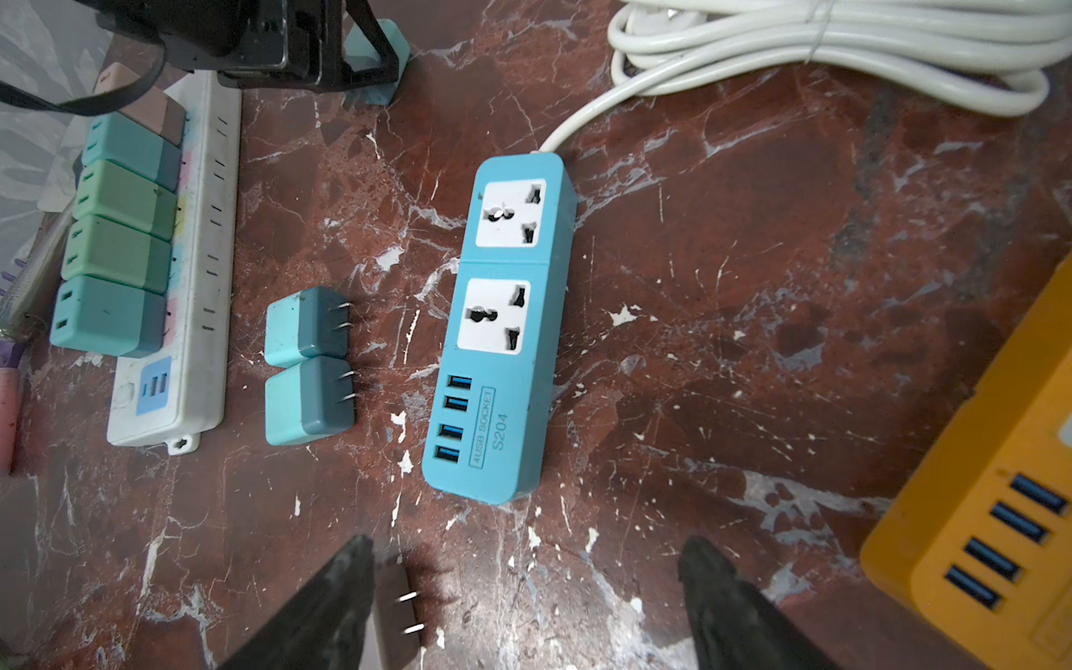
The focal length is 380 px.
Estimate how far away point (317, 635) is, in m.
0.07
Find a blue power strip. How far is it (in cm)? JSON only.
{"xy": [482, 462], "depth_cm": 16.9}
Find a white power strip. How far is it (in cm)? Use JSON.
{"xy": [169, 387], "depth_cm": 25.8}
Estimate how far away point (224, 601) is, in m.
0.24
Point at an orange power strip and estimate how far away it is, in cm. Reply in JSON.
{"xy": [966, 552], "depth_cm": 11.2}
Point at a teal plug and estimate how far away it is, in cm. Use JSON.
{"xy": [310, 394], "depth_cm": 21.7}
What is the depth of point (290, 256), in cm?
28.9
